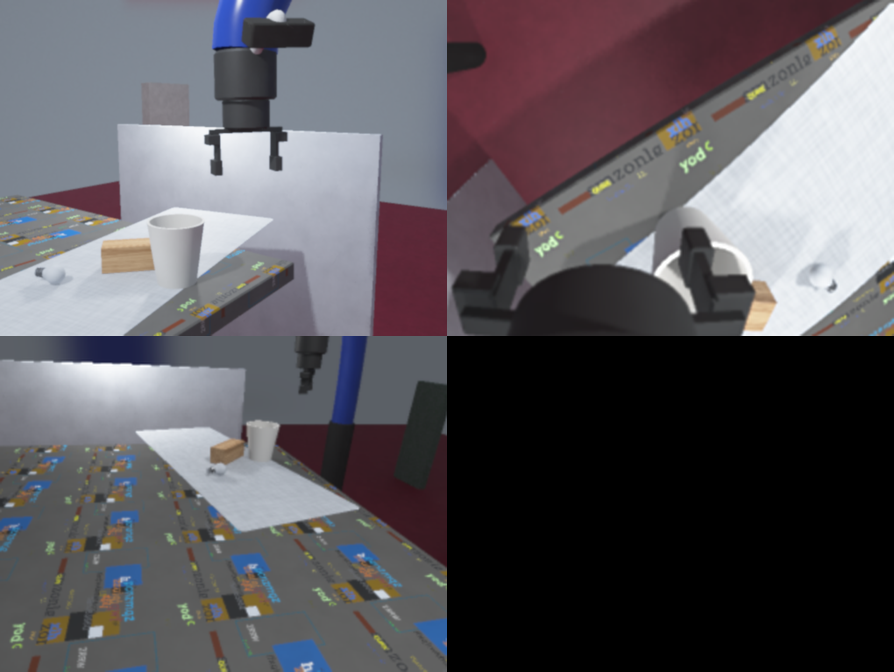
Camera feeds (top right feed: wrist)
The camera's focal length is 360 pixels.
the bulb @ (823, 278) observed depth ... 35.1 cm
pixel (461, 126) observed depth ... 108.7 cm
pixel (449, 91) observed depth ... 104.4 cm
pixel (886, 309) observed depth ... 42.4 cm
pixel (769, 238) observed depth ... 35.3 cm
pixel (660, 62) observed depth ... 113.2 cm
